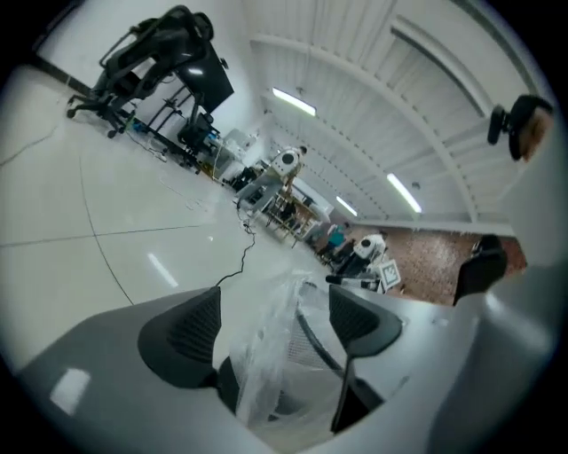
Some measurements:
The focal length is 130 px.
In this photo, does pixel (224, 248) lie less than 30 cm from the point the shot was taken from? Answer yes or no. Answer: No.
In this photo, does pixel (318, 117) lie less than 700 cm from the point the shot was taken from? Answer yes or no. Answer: Yes.
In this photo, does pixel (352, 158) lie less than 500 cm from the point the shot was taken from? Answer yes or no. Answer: Yes.
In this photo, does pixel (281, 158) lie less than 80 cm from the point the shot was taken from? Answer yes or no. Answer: No.
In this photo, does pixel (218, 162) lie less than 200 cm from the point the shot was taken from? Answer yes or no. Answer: No.
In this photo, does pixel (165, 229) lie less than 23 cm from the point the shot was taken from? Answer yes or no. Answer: No.
